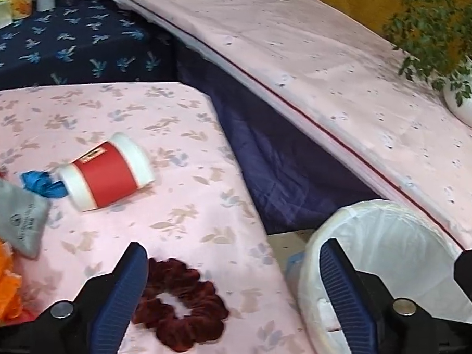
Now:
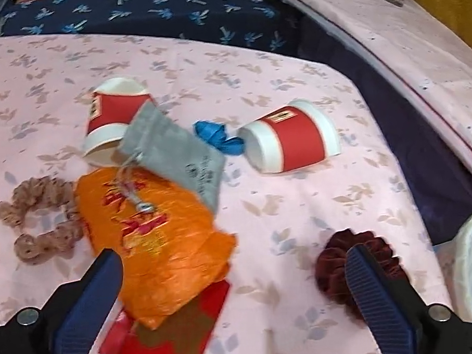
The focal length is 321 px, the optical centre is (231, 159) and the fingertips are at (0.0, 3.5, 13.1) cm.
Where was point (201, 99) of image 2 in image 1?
[39, 146]
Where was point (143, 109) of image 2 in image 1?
out of view
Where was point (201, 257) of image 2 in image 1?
out of view
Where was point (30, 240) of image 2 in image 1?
out of view
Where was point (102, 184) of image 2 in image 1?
out of view
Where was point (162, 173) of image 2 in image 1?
out of view
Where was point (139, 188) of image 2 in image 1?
out of view
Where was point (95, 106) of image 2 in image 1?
out of view
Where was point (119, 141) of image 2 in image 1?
out of view
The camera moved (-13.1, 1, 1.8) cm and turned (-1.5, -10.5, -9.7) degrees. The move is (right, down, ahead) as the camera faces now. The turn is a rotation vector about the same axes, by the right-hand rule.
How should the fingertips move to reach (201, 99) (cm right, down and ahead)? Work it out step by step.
Same point in image 1: (39, 146)
Lens distortion: too large to triangulate
Estimated depth ≈ 36.6 cm
Right of the camera ≈ -3.6 cm
Down from the camera ≈ -7.0 cm
From the fingertips = (right, down, depth) - fingertips = (-3.6, -7.0, 36.6) - (0.0, 3.5, 13.1) = (-3.6, -10.5, 23.5) cm
Would closing now pinch that exact spot? no
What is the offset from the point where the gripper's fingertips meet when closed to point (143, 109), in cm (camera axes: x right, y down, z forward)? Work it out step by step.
Same point in image 1: out of view, so can't triangulate
Estimated depth ≈ 25.4 cm
Right of the camera ≈ -7.2 cm
Down from the camera ≈ -4.2 cm
From the fingertips = (right, down, depth) - fingertips = (-7.2, -4.2, 25.4) - (0.0, 3.5, 13.1) = (-7.2, -7.7, 12.3) cm
Would closing now pinch that exact spot? no
